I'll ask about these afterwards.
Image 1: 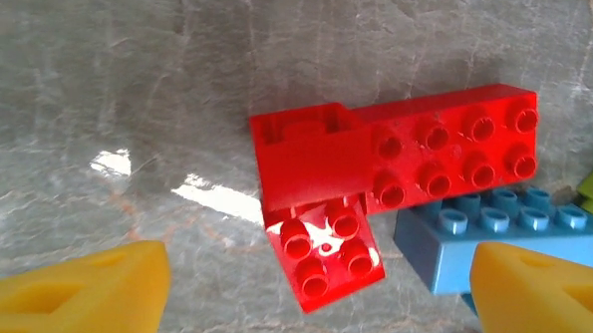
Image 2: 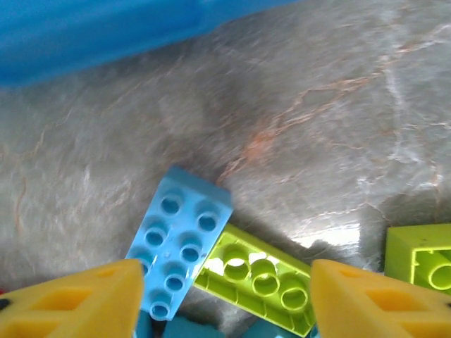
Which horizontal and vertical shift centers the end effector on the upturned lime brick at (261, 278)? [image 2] 0.017 metres to the right and 0.035 metres down
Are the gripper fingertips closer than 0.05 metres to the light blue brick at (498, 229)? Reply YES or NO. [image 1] NO
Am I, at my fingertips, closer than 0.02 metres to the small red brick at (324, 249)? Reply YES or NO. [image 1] NO
